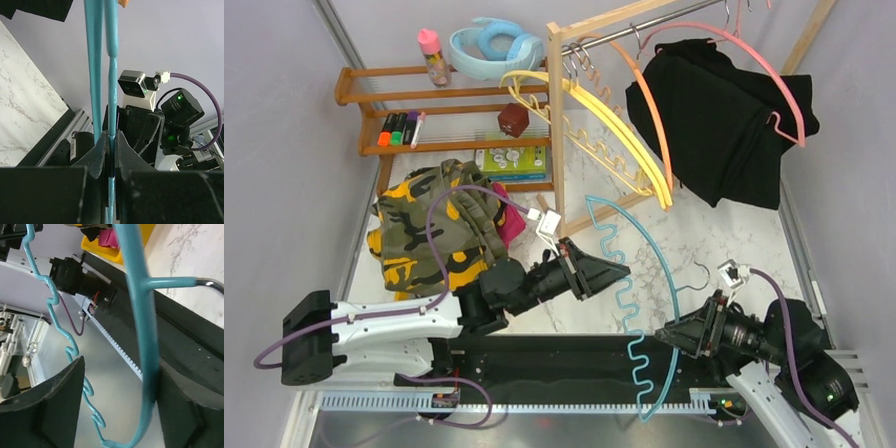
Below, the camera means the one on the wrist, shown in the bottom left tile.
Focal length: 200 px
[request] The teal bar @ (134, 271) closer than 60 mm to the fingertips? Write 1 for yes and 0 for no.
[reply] 0
